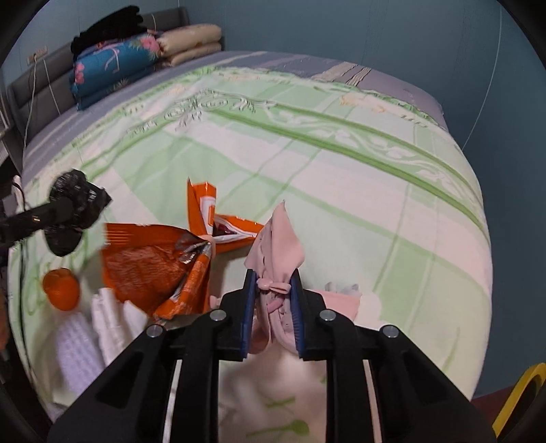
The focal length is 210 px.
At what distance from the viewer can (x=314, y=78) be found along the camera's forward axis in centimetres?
67.6

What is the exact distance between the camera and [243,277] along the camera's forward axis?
0.556 ft

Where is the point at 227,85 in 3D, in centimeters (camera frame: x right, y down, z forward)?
(-12.6, -37.8, 48.2)

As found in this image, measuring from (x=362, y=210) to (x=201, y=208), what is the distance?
155mm

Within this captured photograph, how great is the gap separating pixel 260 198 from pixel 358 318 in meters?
0.152

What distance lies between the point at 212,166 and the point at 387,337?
0.848ft

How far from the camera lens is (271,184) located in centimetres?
23.6

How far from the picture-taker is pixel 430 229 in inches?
6.93

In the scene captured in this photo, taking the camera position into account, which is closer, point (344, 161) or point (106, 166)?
point (344, 161)

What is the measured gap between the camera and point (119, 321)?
0.107 metres

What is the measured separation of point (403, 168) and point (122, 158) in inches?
17.66

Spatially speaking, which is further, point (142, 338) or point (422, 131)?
point (422, 131)

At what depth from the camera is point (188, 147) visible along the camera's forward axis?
11.42 inches

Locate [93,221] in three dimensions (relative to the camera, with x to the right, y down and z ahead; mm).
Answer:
(-165, 0, 141)

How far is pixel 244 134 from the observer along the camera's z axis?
307 mm

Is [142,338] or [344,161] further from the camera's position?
[344,161]

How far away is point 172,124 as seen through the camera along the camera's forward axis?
0.349m

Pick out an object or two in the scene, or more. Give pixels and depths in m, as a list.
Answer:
- orange wrapper [154,266]: 0.116 m
